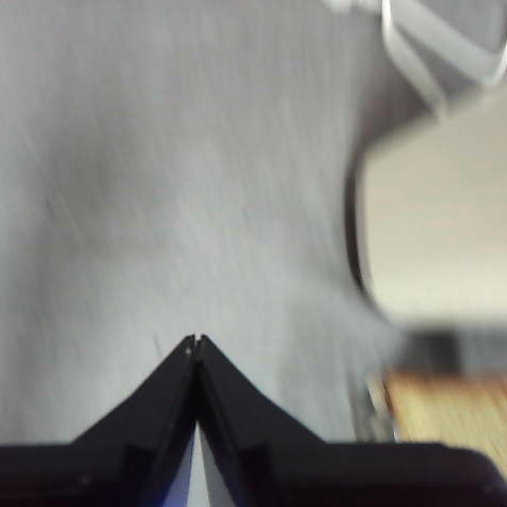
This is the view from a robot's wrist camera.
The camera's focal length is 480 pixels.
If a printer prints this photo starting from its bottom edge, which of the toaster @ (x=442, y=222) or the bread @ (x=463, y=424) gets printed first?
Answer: the bread
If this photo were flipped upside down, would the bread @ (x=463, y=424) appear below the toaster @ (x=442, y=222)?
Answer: no
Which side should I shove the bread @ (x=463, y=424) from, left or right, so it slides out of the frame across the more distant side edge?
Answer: right
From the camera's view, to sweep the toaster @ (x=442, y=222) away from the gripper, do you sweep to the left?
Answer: no
